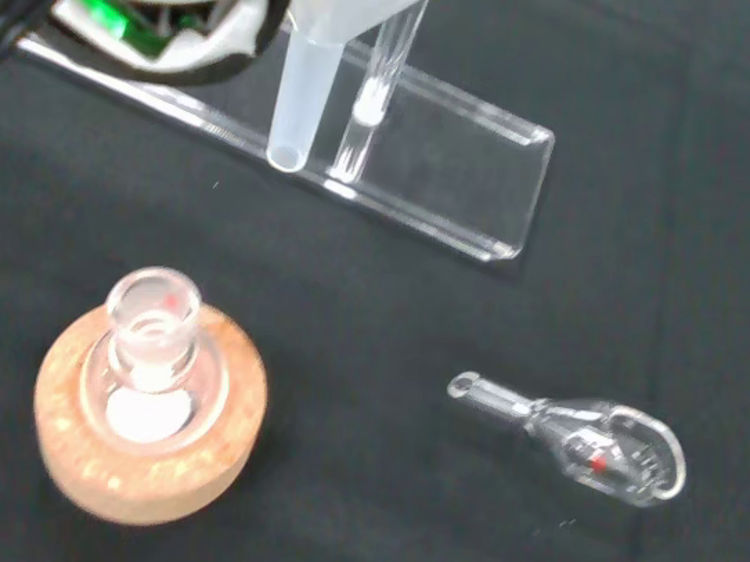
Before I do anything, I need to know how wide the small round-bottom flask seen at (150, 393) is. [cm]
roughly 8.3 cm

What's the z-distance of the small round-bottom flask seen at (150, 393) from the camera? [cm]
Around 28.9 cm.

